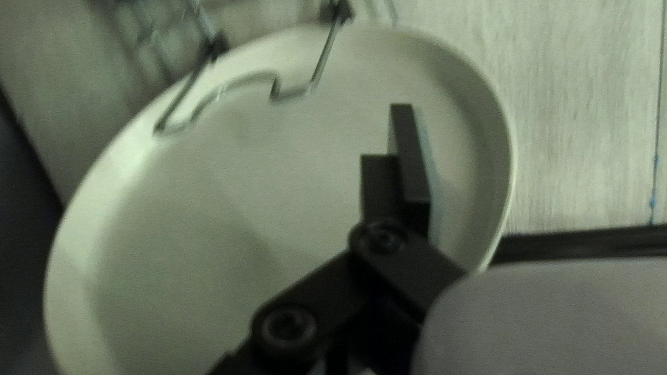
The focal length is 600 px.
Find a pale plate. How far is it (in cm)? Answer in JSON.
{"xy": [213, 210], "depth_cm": 33.4}
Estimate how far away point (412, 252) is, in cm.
10.3
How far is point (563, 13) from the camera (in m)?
0.378
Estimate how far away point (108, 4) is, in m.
0.407
